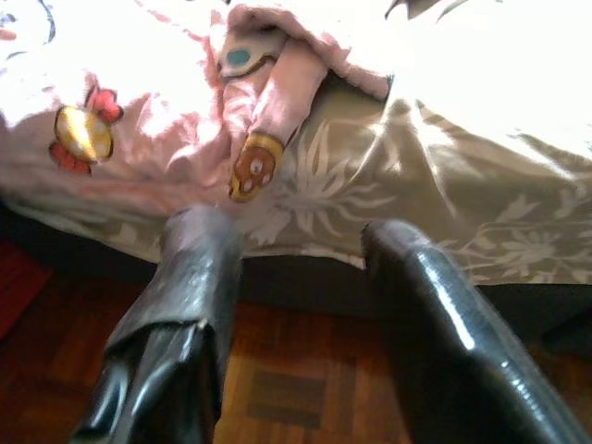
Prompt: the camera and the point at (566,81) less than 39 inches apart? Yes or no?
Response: Yes.

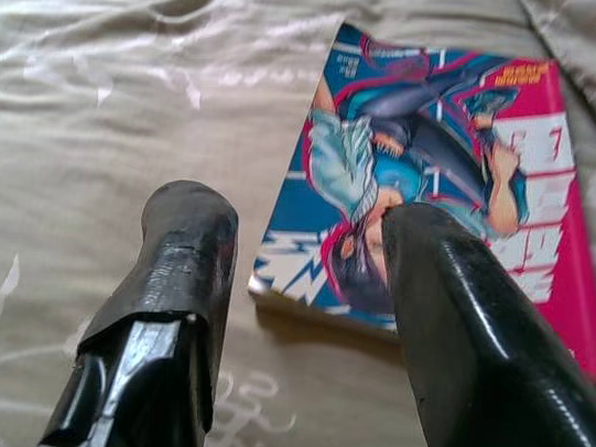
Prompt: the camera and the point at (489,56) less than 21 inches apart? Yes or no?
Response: Yes.

